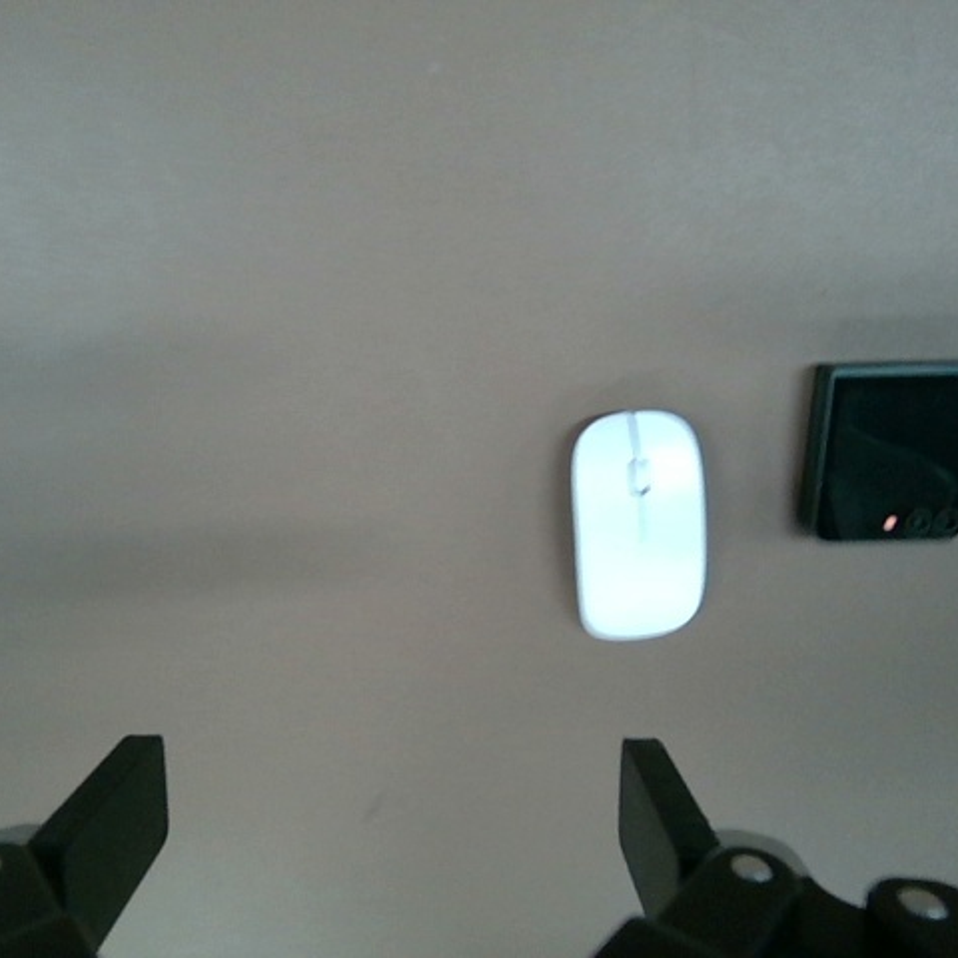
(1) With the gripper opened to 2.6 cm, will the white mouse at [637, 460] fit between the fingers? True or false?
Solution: False.
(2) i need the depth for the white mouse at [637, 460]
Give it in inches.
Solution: 13.4 in.
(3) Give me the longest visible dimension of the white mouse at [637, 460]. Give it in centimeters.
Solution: 10.8 cm.
